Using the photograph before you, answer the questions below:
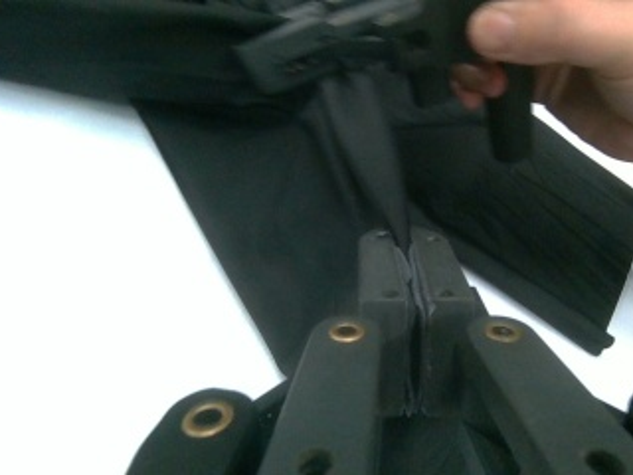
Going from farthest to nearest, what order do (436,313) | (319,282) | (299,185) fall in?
(299,185), (319,282), (436,313)

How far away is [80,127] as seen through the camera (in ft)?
0.68

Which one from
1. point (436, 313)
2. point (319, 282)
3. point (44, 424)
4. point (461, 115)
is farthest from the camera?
point (461, 115)

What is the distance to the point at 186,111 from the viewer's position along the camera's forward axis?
217mm

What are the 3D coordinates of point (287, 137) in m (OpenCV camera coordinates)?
(-0.014, -0.052, 0.226)

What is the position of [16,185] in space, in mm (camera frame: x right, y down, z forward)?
(-118, -21, 182)

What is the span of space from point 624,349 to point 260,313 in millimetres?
197

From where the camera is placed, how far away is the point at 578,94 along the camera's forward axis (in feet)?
0.60

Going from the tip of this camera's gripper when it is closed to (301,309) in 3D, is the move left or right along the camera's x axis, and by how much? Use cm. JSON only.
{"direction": "left", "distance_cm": 2.6}

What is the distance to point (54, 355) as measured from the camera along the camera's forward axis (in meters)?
0.15

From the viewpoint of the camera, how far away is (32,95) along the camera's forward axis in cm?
21.1

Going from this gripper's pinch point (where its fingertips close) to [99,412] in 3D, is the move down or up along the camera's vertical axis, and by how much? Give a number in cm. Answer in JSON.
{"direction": "down", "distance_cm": 4.8}

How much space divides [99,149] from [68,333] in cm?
9.0

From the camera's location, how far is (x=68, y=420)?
13.8 centimetres

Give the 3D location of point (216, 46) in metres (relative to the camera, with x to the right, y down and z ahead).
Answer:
(-0.042, -0.081, 0.187)

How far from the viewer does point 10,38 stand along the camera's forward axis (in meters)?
0.20

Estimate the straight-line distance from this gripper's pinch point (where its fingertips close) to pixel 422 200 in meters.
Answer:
0.14

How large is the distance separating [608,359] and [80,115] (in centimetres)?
29.0

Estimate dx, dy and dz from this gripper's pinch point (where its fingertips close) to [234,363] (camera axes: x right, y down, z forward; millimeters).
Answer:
(-51, 39, 50)

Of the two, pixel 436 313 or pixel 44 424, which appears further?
pixel 44 424

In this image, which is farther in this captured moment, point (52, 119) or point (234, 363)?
point (52, 119)

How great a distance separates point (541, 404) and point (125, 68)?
0.679 feet

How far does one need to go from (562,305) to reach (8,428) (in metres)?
0.23

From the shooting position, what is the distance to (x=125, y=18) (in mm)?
183

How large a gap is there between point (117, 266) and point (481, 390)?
15.0 centimetres

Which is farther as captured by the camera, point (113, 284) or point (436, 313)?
point (113, 284)

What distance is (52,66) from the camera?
0.20m
